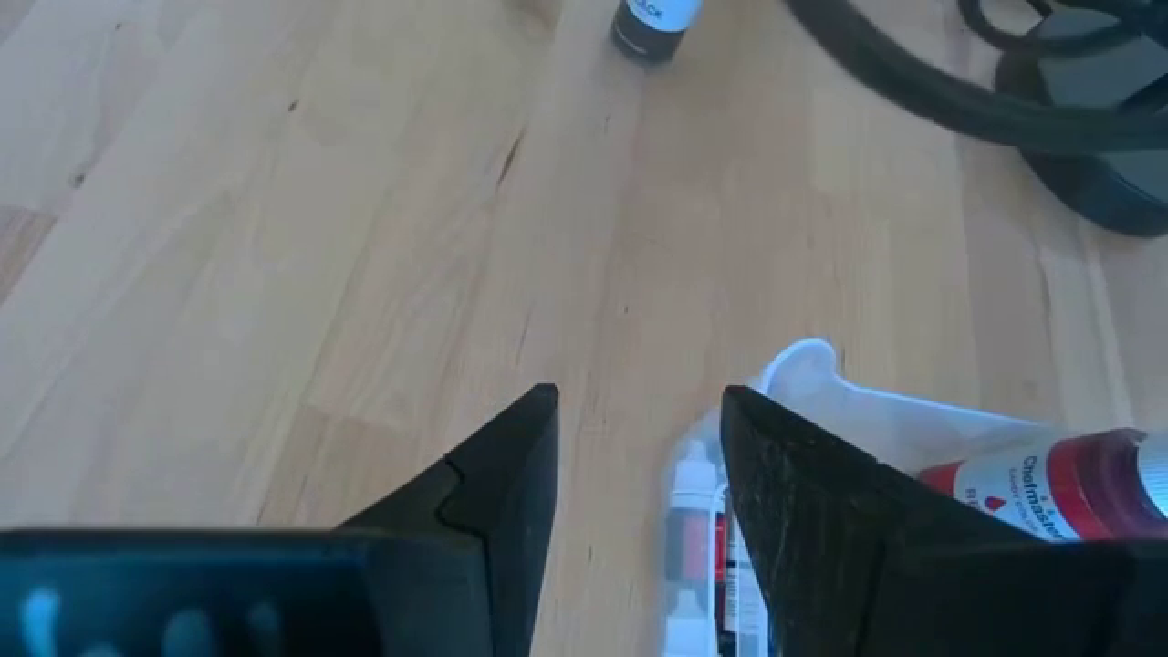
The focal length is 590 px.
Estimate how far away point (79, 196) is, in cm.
19.9
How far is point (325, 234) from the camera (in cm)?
21.8
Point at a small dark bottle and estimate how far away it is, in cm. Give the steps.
Pixel: (646, 28)
Edges: (612, 31), (685, 31)
Size in pixels = 685 − 612 = 73 px
Physical size ≈ 3.6 cm
Depth = focal length × physical size ÷ size in pixels = 590 × 3.6 ÷ 73 = 29.1 cm
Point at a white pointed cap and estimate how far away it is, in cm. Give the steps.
Pixel: (1154, 448)
Edges: (1152, 435), (1152, 500)
Size in pixels = 500 − 435 = 65 px
Physical size ≈ 1.9 cm
Depth = focal length × physical size ÷ size in pixels = 590 × 1.9 ÷ 65 = 17.2 cm
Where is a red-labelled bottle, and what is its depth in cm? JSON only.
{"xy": [1077, 490], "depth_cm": 18.3}
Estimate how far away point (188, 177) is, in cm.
21.2
